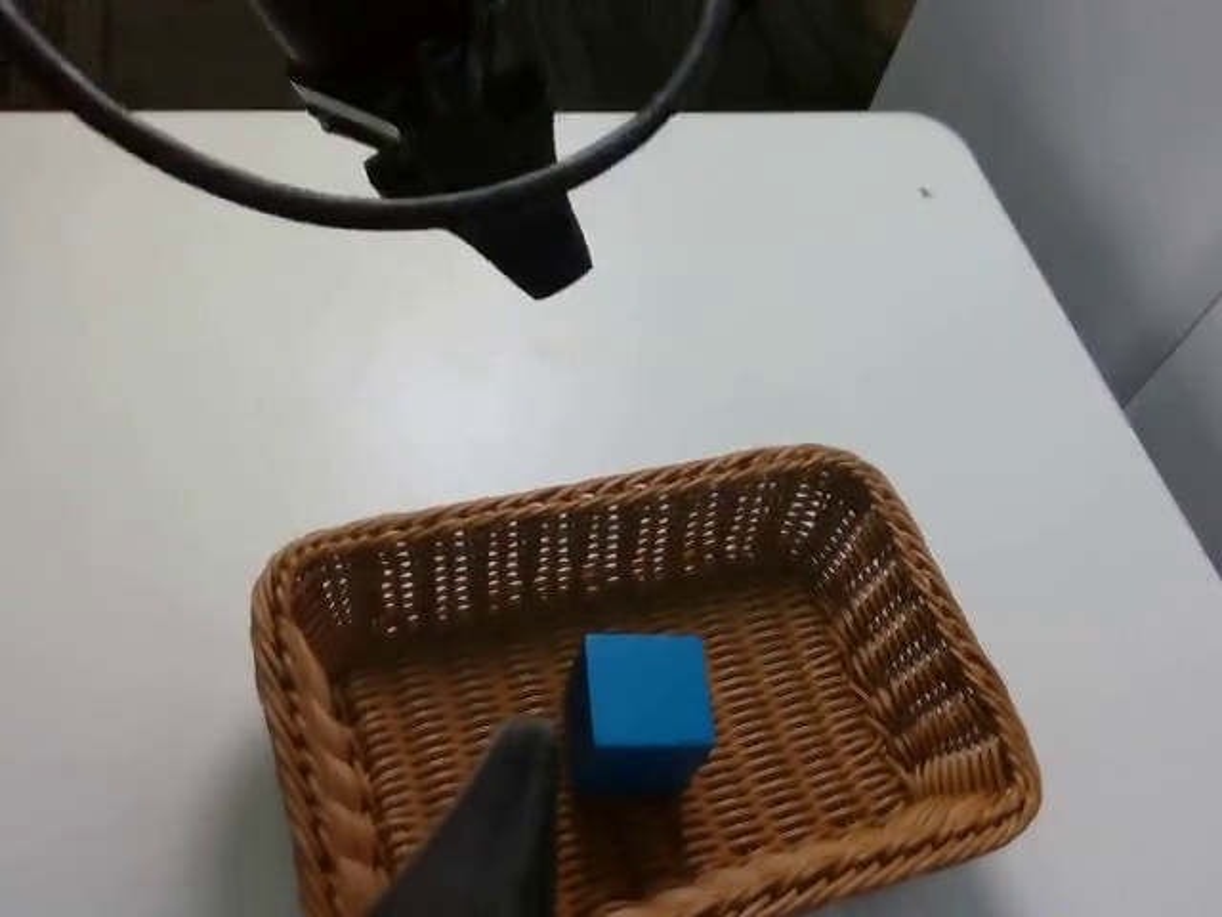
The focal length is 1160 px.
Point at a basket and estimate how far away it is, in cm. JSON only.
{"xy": [919, 652], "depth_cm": 53.9}
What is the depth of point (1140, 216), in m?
0.773
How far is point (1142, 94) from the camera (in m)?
0.761
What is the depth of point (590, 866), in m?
0.483
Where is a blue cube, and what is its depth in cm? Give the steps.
Position in the image: (644, 709)
Edge pixels: (640, 635), (640, 797)
Size in the image = 797 - 635 = 162 px
Real size ≈ 7.2 cm
Depth = focal length × real size / size in the image = 1160 × 7.2 / 162 = 51.6 cm
